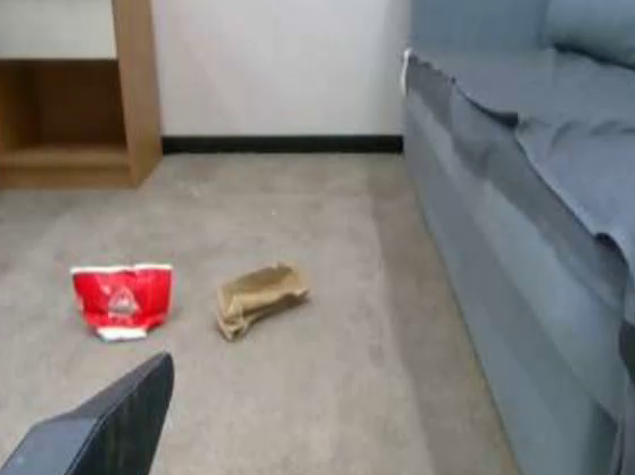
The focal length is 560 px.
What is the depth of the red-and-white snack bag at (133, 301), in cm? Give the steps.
Physical size ≈ 15.6 cm
Endpoints: (78, 304), (172, 300)
Size in the image = √((172 − 78)² + (304 − 300)²) = 94 px
Depth = focal length × physical size / size in the image = 560 × 15.6 / 94 = 92.9 cm
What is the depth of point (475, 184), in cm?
81.5
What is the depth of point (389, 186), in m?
1.635
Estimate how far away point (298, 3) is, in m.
1.782
